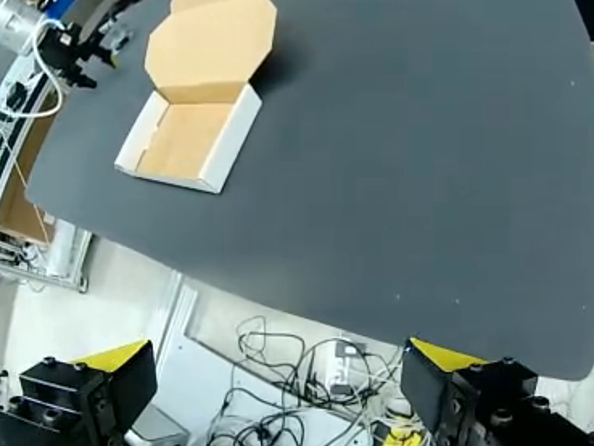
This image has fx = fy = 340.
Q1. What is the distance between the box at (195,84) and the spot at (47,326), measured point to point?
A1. 207.3 centimeters

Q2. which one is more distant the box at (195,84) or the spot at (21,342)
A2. The spot at (21,342)

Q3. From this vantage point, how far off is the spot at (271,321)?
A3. 113.9 centimeters

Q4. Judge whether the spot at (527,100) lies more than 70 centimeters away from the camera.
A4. Nope

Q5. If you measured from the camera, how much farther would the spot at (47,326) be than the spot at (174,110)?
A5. 115.5 centimeters

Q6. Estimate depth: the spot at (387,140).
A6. 34.6 centimeters

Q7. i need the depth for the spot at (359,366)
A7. 95.5 centimeters

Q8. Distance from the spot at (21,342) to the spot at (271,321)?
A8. 210.7 centimeters

